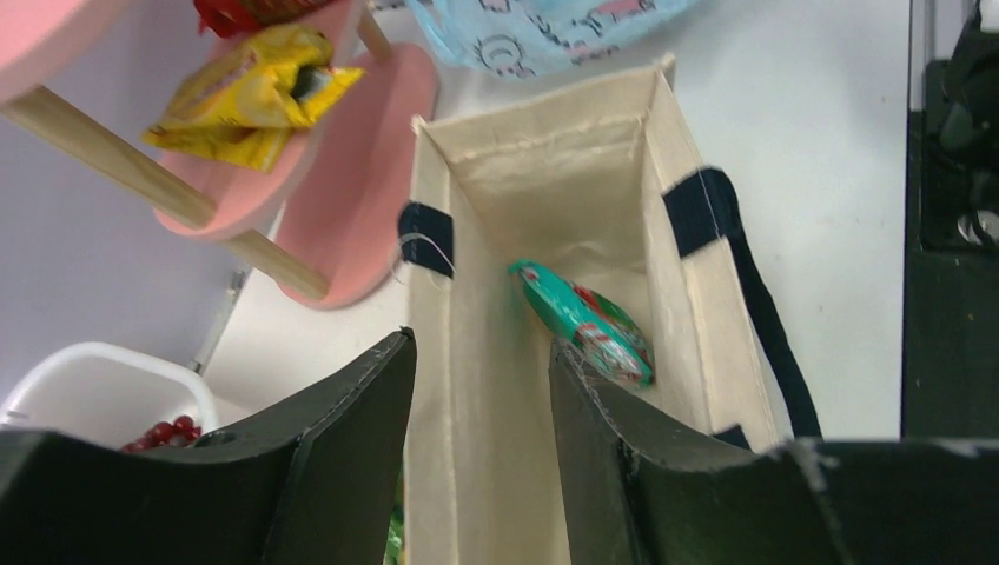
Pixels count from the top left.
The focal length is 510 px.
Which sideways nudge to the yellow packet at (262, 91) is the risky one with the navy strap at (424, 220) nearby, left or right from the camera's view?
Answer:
Right.
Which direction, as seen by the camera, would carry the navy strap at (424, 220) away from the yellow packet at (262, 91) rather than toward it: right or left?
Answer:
Right.
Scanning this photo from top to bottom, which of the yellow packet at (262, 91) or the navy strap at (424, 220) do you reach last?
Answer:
The navy strap.
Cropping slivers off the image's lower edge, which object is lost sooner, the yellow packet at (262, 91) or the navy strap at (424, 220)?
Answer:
The navy strap.
